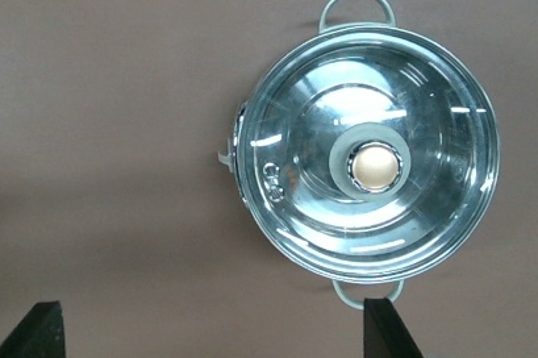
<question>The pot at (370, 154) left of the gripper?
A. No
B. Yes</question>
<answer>A</answer>
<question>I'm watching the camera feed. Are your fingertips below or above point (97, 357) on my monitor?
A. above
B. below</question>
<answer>A</answer>
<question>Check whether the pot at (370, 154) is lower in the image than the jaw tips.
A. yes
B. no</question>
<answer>B</answer>
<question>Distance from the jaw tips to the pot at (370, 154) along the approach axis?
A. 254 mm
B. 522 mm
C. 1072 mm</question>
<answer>A</answer>
